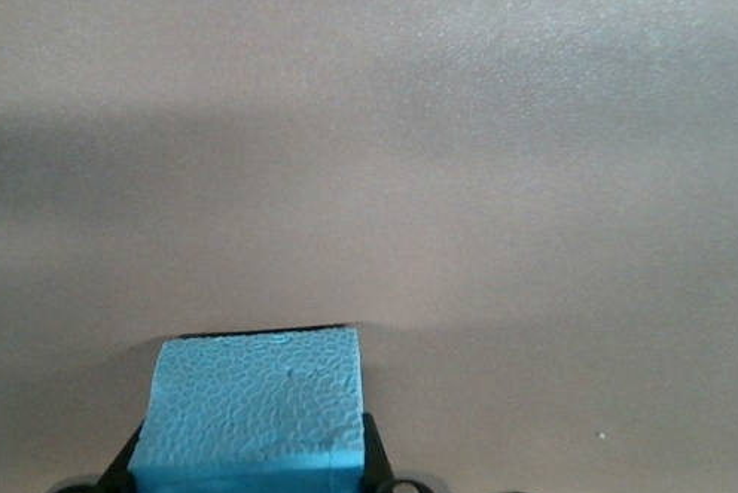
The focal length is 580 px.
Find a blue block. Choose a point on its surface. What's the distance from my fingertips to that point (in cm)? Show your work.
Where the fingertips would meet: pixel (258, 437), depth ≈ 16.4 cm
Blue block: pixel (249, 459), depth ≈ 12.7 cm
Ahead = object depth - fingertip depth = 12.7 - 16.4 = -3.7 cm
Right of the fingertips ≈ 0.0 cm
Down from the fingertips ≈ -0.9 cm
Total distance = √(ahead² + right² + down²) = √((-3.7)² + 0.0² + (-0.9)²) = 3.8 cm
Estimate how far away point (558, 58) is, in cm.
15.8
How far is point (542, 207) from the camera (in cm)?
16.9
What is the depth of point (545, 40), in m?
0.157
